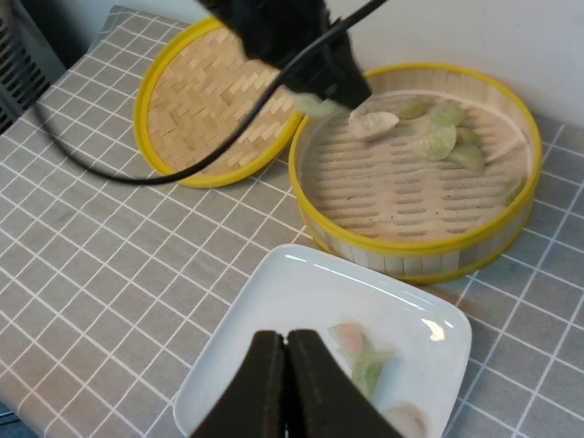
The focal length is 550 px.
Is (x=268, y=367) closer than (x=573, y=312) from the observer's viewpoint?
Yes

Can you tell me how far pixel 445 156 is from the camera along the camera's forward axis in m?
0.62

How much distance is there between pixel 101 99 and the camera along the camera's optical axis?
90.3 centimetres

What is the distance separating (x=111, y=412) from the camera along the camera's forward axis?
0.57 metres

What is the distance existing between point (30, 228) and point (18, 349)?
7.34 inches

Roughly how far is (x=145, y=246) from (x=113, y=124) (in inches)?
10.34

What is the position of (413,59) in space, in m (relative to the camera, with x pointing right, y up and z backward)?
(0.158, 0.207, -0.730)

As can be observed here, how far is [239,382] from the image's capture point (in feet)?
0.30

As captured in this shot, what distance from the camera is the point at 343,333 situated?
0.57 meters

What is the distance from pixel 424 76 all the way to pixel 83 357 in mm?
519

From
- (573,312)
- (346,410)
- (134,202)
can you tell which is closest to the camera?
(346,410)

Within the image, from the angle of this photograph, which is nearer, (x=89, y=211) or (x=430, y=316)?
(x=430, y=316)

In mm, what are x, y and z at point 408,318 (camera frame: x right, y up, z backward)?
(117, -100, -561)

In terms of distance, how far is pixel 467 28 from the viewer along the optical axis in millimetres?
648

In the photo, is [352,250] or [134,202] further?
[134,202]

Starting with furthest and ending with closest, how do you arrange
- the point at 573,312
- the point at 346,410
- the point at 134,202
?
1. the point at 134,202
2. the point at 573,312
3. the point at 346,410

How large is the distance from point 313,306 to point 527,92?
36.1cm

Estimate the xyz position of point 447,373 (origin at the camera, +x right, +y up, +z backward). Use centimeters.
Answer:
(14.3, -14.3, -51.7)

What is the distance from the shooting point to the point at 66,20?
1169mm

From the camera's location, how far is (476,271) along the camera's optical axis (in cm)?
58.4

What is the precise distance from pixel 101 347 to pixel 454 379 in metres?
0.38

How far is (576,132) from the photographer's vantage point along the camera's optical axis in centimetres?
66.3

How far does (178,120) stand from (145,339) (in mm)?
332
